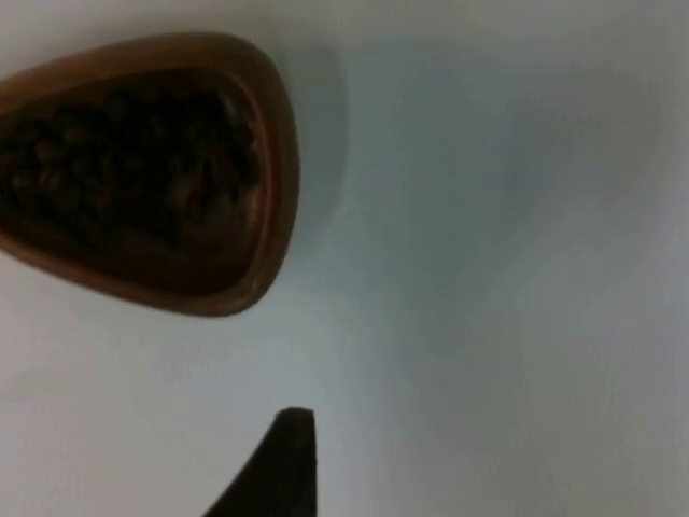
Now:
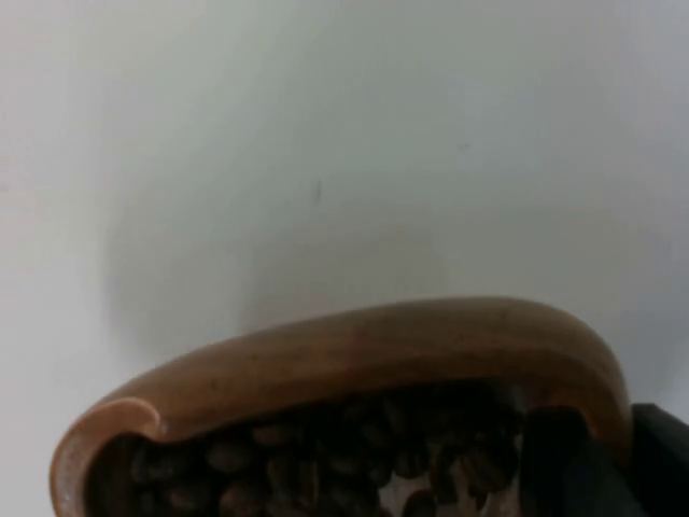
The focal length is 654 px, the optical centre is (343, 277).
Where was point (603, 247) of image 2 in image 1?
[378, 34]
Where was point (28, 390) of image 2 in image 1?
out of view
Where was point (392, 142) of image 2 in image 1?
out of view
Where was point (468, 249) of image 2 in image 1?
[277, 37]
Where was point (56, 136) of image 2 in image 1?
out of view
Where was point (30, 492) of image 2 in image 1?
out of view
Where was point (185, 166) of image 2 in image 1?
out of view
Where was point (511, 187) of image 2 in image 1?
out of view
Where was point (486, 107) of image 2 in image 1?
out of view
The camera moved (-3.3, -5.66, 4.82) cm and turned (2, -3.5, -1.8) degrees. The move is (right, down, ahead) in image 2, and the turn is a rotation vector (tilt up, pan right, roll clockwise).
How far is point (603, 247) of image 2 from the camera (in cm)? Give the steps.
Match in image 1: (378, 34)
Lens distortion: small
Without the rotation = (378, 34) rotated by (-2, 3.5, 1.8) degrees = (425, 60)
Parallax in y = 60 - 247 = -187 px
Pixels from centre = 60 - 277 = -217 px
Depth = (focal length * move down - pixels from centre * move ahead) / parallax = (654 * (-5.66) - (-217) * 4.82) / (-187) = (-3701.64 - (-1045.94)) / (-187) = -2655.7 / (-187) = 14.2 cm
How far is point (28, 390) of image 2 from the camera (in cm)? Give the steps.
Match in image 1: out of view, so can't triangulate
Estimated depth ~ 15.2 cm
